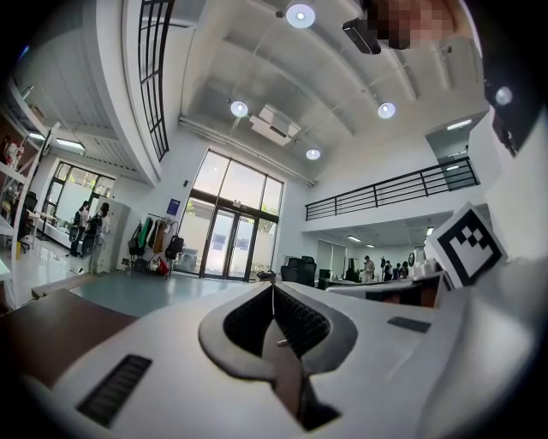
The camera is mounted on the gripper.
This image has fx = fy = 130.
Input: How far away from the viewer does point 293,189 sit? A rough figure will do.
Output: ~228 in
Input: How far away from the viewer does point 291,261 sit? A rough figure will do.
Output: ~76 in
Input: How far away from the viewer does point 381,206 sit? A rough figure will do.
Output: ~122 in
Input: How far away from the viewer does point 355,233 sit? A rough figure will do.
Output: ~185 in
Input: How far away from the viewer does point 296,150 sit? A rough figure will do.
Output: ~212 in
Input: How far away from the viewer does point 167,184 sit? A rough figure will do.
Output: ~120 in
